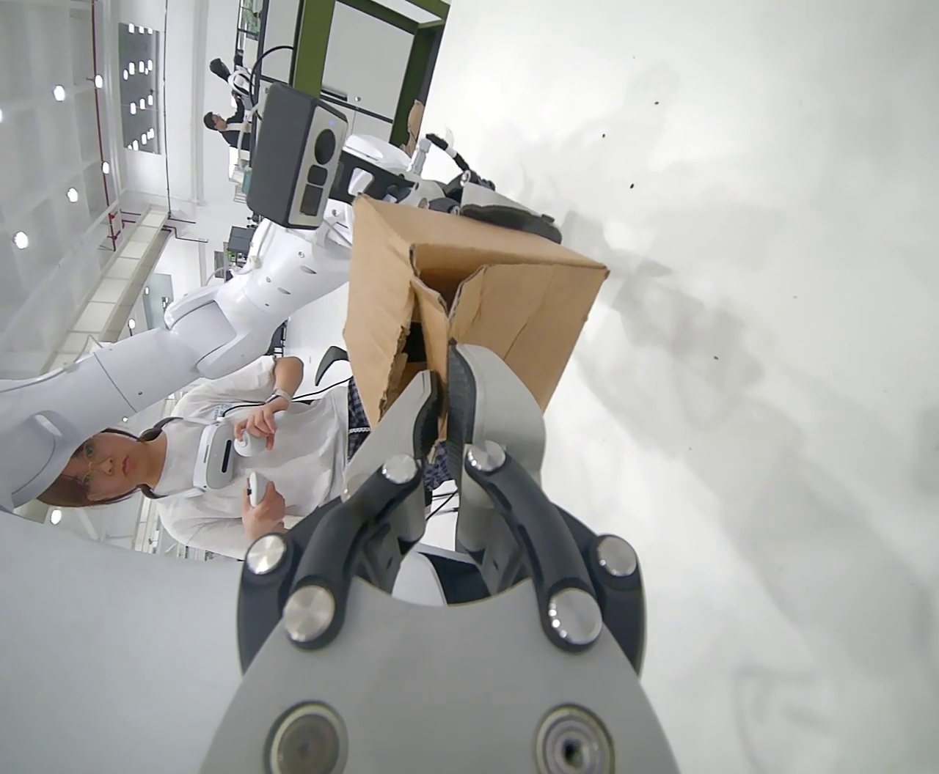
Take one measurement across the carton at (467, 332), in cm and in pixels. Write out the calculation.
True span ≈ 11.2 cm
Opposite edges: (347, 307), (570, 354)
Apparent span = √((570 − 347)² + (354 − 307)²) = 228 px
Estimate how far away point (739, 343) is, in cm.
17.9
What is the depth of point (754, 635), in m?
0.166
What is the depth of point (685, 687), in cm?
19.8
